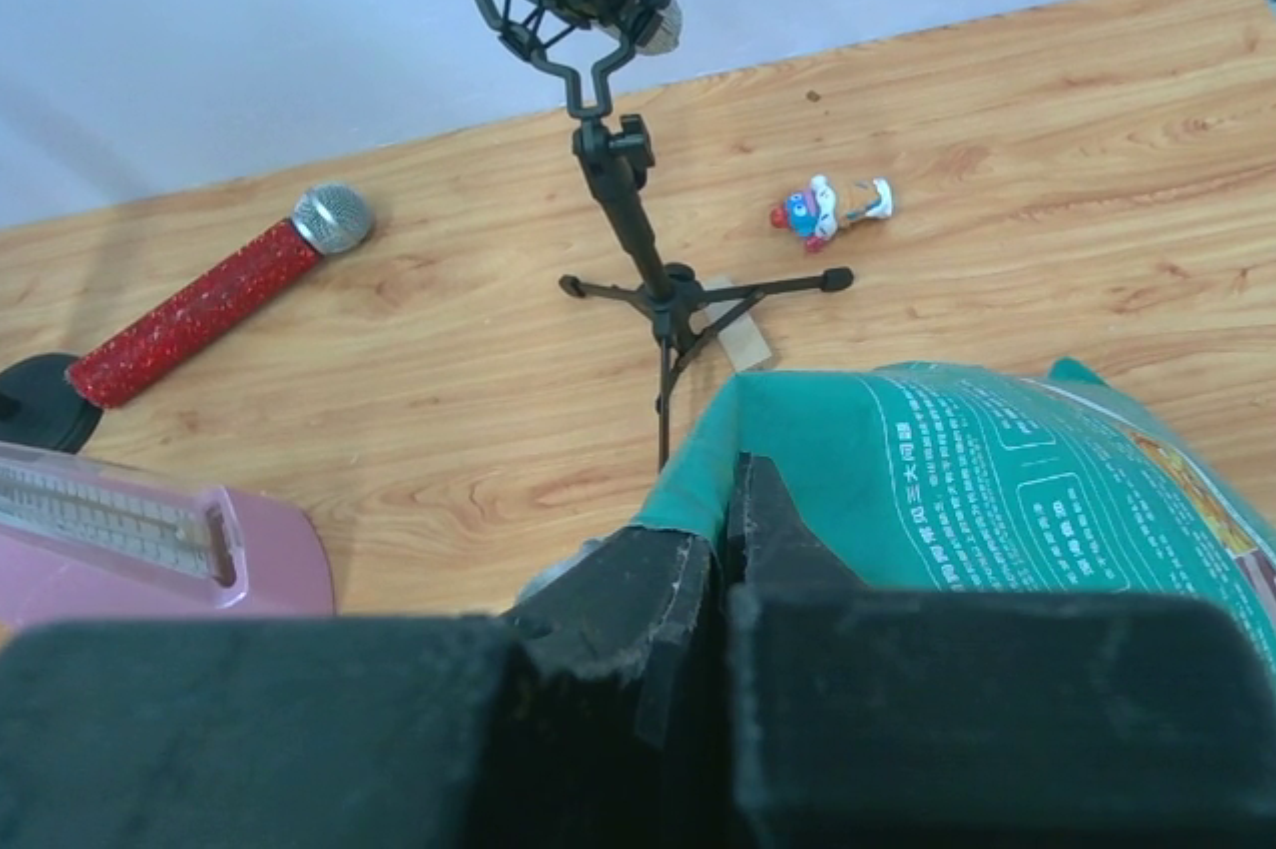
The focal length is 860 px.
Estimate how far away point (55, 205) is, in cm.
74.0
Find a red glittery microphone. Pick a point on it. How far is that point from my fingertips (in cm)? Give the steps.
Where the fingertips would meet: pixel (732, 468), depth ≈ 14.9 cm
Red glittery microphone: pixel (329, 223), depth ≈ 62.5 cm
Ahead = object depth - fingertip depth = 62.5 - 14.9 = 47.6 cm
Right of the fingertips ≈ -31.3 cm
Down from the fingertips ≈ -12.1 cm
Total distance = √(ahead² + right² + down²) = √(47.6² + (-31.3)² + (-12.1)²) = 58.2 cm
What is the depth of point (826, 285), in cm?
55.3
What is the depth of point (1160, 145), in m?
0.578
